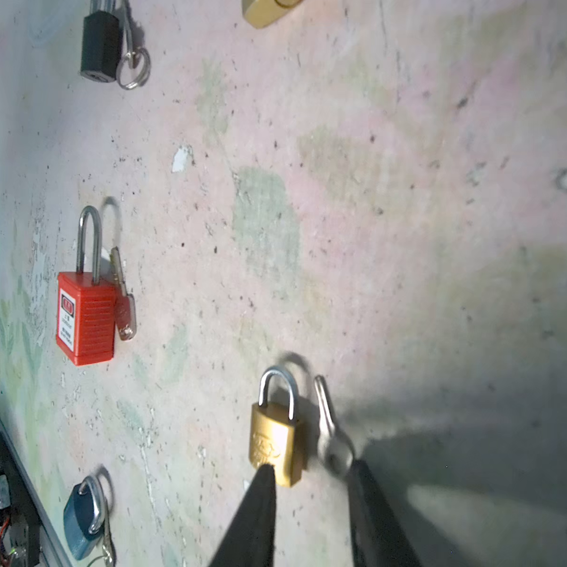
> Please estimate how far the key located at (x=330, y=431) lies ahead of the gripper tips along its pointing axis. A rough figure will do.
The key located at (x=330, y=431) is 1 centimetre ahead.
> Does the ray from the fingers go within 2 centimetres of the brass padlock located at (x=277, y=437)? Write 1 for yes and 0 for no.
1
> So how far away from us is the brass padlock located at (x=277, y=437) in this picture? A rough figure will do.
11 centimetres.
